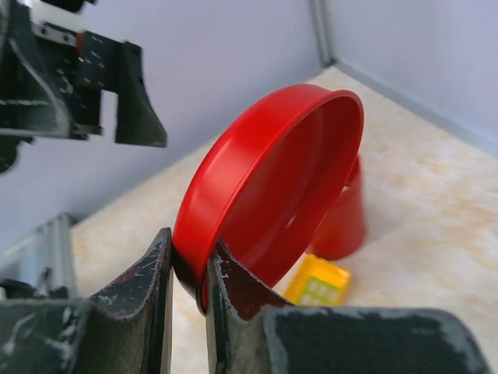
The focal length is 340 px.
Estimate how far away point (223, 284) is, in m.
0.086
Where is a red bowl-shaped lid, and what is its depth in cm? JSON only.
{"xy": [275, 179], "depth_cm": 18.7}
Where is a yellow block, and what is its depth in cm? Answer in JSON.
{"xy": [318, 280], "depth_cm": 47.7}
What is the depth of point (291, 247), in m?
0.205
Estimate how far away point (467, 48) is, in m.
0.451
